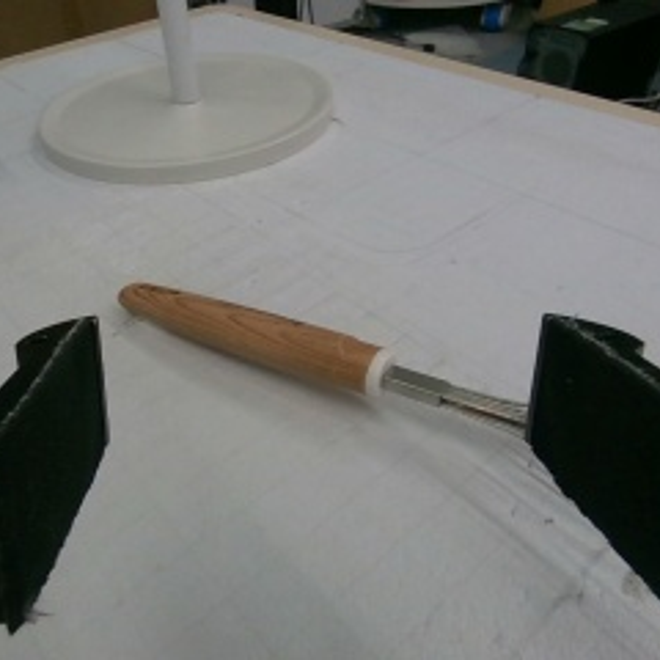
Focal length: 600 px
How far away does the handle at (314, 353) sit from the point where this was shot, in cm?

20.9 cm

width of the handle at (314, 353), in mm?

18 mm

